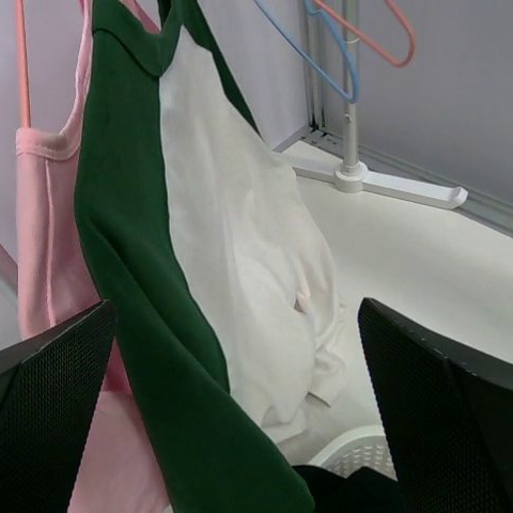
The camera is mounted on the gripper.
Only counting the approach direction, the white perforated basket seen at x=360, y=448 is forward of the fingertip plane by 0.032 m.
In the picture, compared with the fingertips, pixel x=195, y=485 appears lower.
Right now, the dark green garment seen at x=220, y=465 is 0.140 m from the gripper tips.
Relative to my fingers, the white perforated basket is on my right.
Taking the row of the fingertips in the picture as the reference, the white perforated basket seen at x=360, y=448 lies below it.
